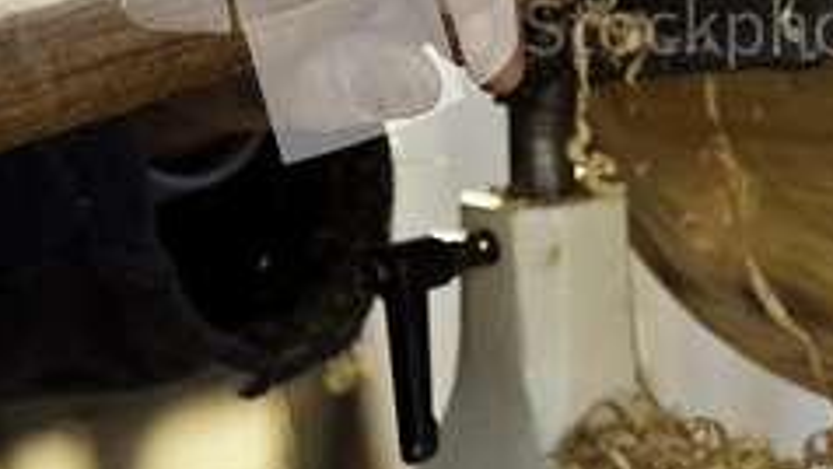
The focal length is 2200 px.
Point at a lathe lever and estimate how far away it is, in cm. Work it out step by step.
Location: (411, 320)
Edges: (404, 460), (432, 236)
Size in the image = √((432 − 404)² + (460 − 236)²) = 226 px
Real size ≈ 7.3 cm
Depth = focal length × real size ÷ size in the image = 2200 × 7.3 ÷ 226 = 71.1 cm
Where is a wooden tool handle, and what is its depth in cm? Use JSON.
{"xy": [61, 54], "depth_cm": 59.5}
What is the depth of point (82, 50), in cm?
60.0
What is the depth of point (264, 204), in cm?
84.1
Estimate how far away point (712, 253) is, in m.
0.78
